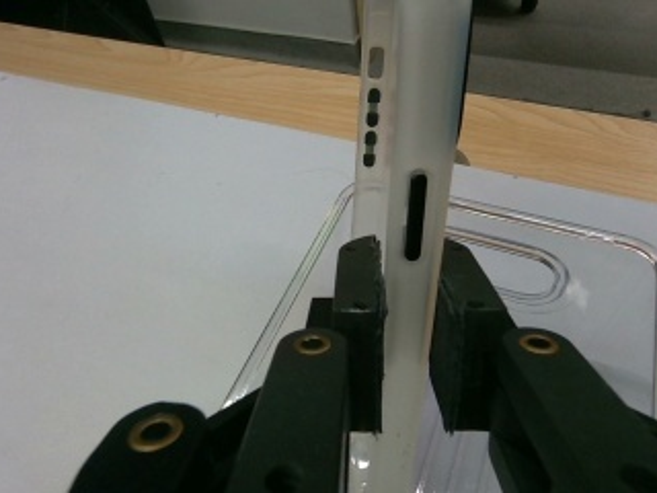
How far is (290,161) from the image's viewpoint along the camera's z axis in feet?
0.90

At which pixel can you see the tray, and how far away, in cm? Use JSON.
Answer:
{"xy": [596, 278], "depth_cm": 19.7}

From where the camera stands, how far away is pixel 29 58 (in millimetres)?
446

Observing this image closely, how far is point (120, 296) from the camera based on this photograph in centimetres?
23.1

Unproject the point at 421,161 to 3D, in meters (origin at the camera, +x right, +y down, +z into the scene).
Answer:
(0.013, -0.012, 0.062)

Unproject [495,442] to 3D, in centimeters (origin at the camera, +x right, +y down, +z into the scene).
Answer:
(2.8, 3.3, 7.2)

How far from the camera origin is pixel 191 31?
1588mm

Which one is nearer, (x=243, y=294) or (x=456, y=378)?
(x=456, y=378)

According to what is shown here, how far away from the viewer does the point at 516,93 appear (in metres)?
1.23

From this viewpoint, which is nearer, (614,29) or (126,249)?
(126,249)

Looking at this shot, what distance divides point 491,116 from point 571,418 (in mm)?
288

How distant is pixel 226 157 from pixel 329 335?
0.23m

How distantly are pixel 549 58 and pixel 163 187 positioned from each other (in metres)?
1.39

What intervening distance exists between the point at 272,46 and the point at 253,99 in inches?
49.97

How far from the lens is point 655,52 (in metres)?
1.25

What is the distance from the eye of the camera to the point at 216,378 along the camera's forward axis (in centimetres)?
19.6

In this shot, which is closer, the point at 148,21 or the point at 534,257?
the point at 534,257

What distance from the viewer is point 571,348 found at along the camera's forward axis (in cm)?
6.7
